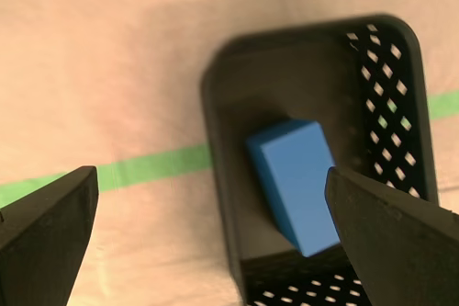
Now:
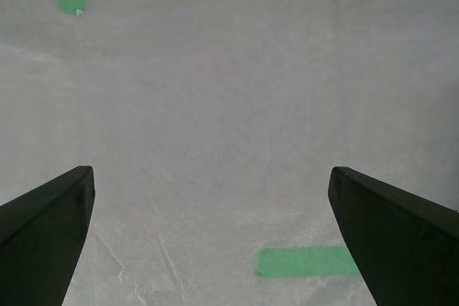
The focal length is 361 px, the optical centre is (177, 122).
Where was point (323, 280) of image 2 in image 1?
hidden
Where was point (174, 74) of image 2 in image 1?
out of view
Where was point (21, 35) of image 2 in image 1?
out of view
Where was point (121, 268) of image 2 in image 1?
out of view
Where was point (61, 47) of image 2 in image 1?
out of view
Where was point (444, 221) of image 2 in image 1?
on the gripper
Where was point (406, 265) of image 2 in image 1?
on the gripper
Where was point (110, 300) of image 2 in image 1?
out of view
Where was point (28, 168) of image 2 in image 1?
out of view
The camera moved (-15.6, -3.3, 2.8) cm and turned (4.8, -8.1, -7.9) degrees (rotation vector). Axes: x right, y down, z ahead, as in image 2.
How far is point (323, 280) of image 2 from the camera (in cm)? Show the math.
In image 1: hidden, so can't triangulate
Depth ≈ 23.4 cm
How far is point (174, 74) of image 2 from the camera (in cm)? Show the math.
In image 1: out of view, so can't triangulate
Depth ≈ 23.8 cm
